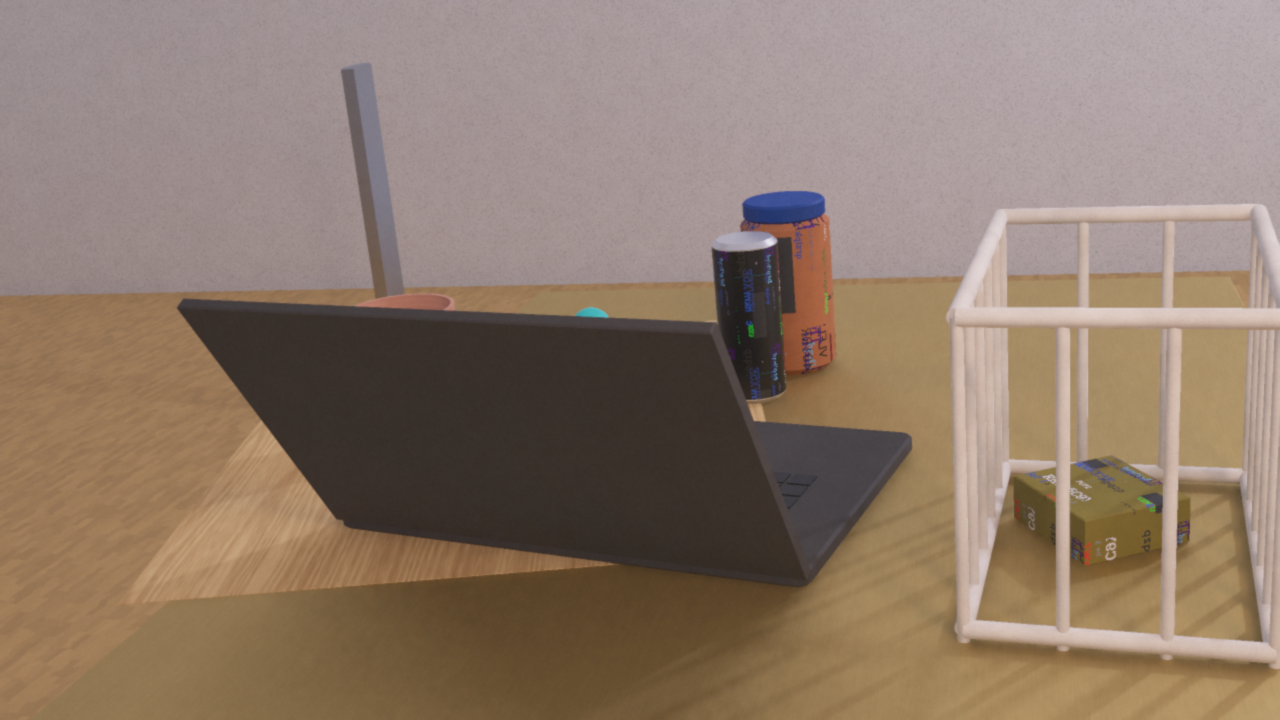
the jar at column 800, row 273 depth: 117.3 cm
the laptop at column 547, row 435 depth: 79.5 cm
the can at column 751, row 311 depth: 111.5 cm
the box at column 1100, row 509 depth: 82.3 cm
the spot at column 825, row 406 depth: 112.3 cm
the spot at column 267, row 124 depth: 460.9 cm
